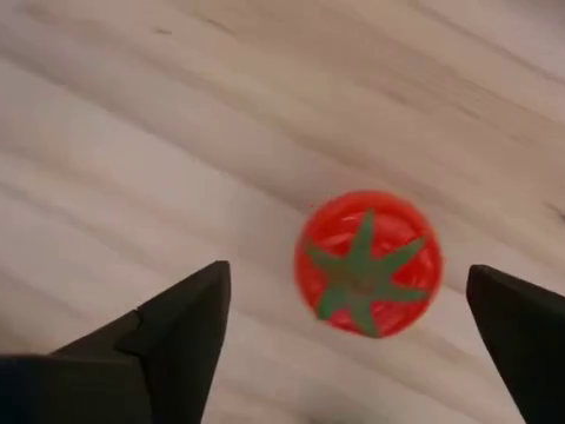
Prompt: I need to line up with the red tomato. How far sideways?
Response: Left by 2 millimeters

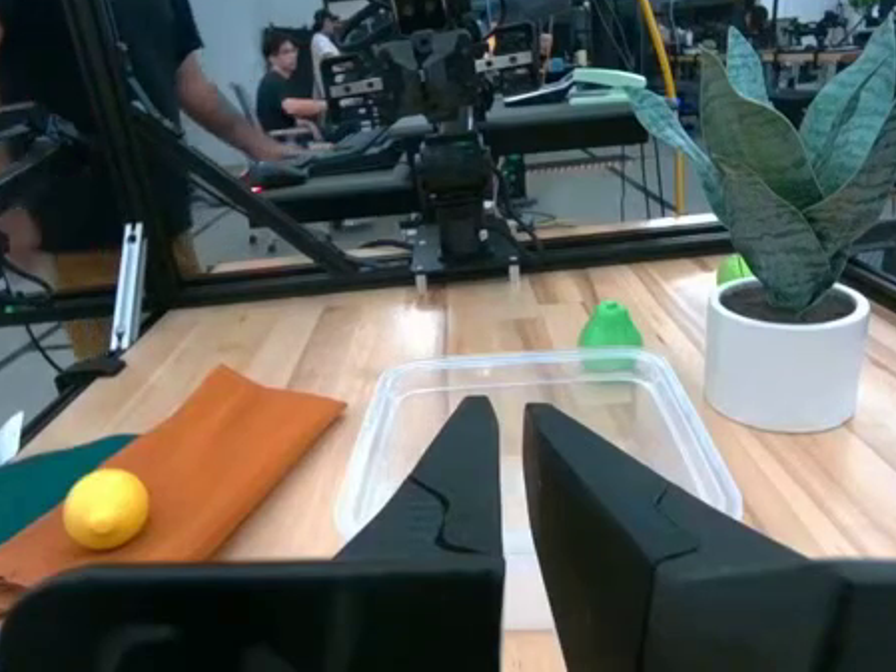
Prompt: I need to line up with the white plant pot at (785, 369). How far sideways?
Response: Right by 202 millimeters

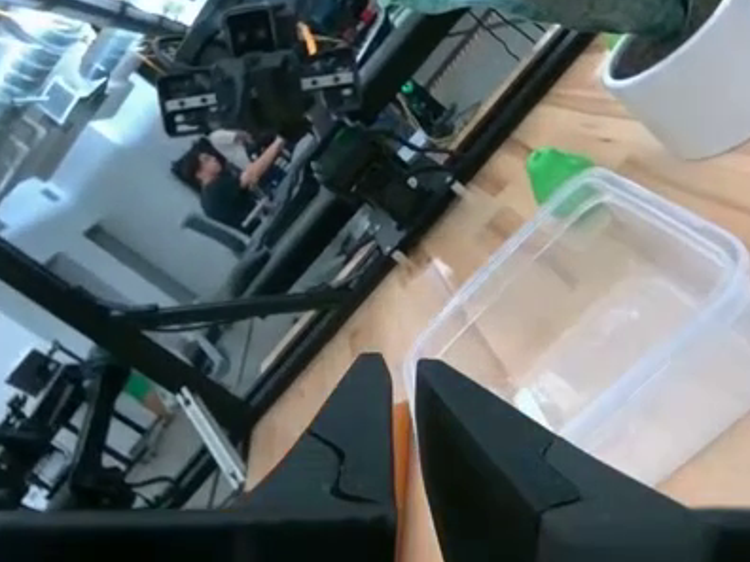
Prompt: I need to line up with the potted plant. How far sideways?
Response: Right by 202 millimeters

